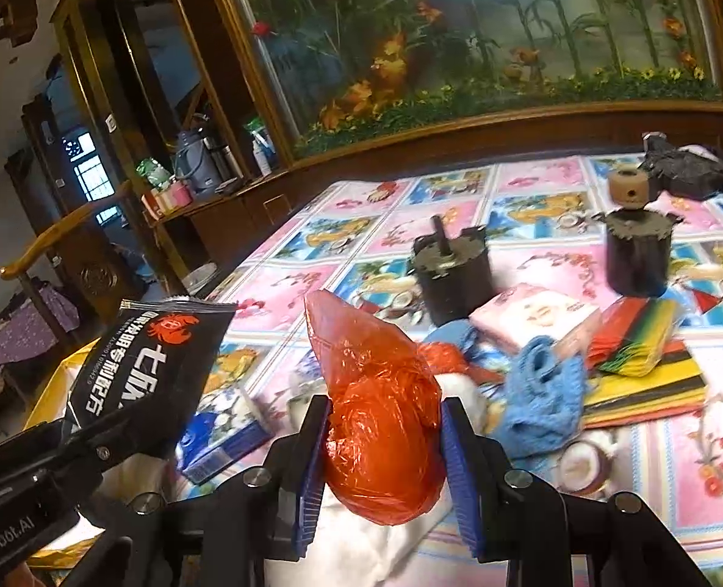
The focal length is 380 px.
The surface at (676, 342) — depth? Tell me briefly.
16.8cm from the camera.

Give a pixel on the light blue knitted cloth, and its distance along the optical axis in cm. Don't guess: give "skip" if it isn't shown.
(545, 393), 15.6cm

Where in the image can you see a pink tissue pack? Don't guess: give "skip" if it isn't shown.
(535, 320)

